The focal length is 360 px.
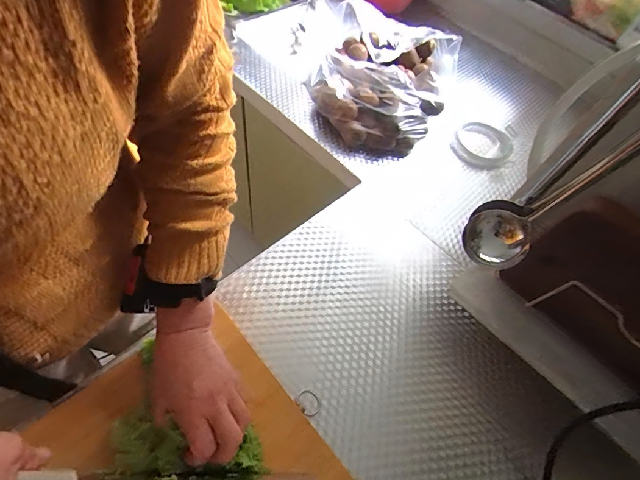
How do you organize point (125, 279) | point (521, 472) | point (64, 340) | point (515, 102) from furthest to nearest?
point (515, 102) → point (521, 472) → point (125, 279) → point (64, 340)

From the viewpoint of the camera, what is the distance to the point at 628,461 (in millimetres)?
393

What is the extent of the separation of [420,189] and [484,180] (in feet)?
0.391

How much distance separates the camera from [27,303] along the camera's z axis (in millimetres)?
263

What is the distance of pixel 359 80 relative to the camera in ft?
2.013

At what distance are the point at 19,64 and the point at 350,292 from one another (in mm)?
390

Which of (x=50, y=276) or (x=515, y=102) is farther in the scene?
(x=515, y=102)

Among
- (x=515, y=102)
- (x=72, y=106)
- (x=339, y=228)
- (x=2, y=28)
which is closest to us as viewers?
(x=2, y=28)

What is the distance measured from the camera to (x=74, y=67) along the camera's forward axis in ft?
0.570

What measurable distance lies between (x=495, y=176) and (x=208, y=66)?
52.0 centimetres

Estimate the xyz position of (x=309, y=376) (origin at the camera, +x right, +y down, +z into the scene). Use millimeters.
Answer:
(-12, 159, 416)

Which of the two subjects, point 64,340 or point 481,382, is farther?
point 481,382

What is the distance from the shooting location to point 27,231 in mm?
192

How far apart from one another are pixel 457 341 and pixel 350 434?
179 millimetres

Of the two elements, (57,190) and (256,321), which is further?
(256,321)

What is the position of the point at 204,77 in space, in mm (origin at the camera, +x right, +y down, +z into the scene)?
(-83, -117, 257)

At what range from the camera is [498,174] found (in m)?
0.611

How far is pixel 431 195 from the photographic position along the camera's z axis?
1.889 ft

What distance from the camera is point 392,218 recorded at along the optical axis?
0.546 metres

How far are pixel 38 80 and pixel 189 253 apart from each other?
0.178 meters

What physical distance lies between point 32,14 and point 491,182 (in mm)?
616

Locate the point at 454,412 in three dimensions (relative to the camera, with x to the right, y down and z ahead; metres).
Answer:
(0.152, 0.196, 0.406)

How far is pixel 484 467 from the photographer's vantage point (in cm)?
38.1
